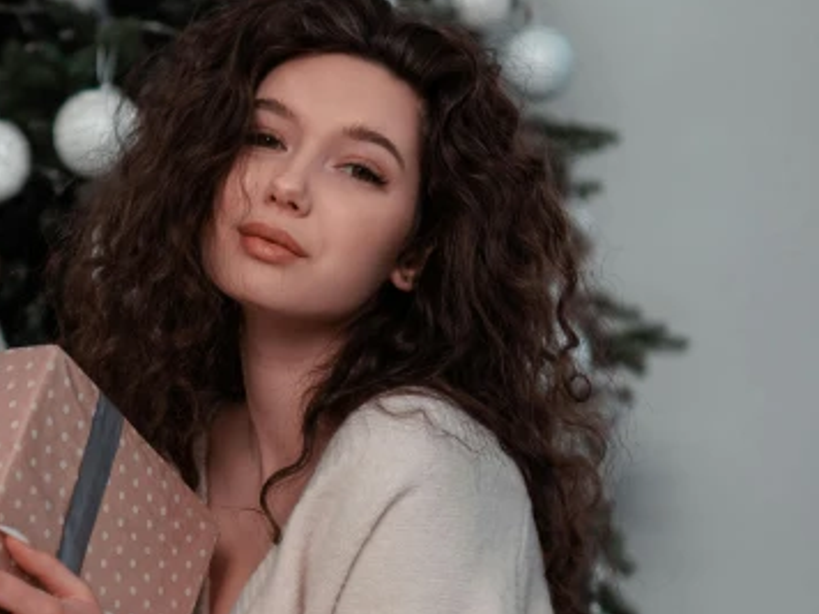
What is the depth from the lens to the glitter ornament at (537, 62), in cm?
252.0
